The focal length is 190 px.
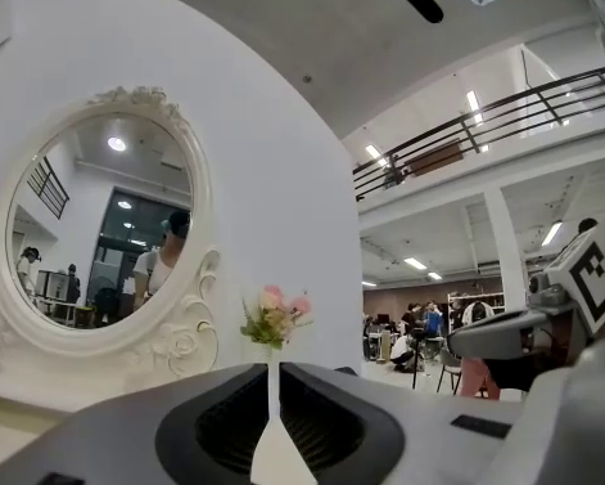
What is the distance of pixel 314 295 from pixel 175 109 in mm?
754

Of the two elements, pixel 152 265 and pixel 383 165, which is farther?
pixel 383 165

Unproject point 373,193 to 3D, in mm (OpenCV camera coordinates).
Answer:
(1317, -914, 3567)

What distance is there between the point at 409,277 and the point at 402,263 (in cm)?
137.8

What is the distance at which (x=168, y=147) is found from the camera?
454 mm

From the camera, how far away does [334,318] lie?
2.461 feet

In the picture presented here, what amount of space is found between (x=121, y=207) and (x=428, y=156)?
378.5 cm

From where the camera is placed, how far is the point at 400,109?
374.0 cm

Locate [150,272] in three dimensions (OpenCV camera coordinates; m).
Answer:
(-0.339, 0.061, 0.353)

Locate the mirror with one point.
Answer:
(99, 237)

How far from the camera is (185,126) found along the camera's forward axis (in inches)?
17.90

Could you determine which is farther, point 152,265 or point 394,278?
point 394,278

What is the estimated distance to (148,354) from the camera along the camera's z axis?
28.4 cm

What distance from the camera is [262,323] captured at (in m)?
0.389

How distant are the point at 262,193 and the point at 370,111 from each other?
4.534 meters

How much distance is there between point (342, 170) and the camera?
1.126 meters

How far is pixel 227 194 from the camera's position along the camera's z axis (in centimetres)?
55.3

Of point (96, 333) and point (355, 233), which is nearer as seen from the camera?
point (96, 333)
